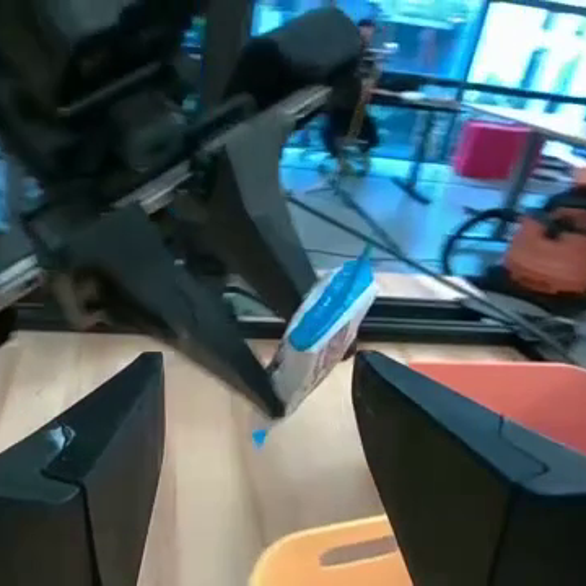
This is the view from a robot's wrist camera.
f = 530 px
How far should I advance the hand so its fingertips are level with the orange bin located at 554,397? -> 28.0 cm
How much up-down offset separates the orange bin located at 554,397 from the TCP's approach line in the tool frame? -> down 17.9 cm
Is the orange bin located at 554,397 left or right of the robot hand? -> right
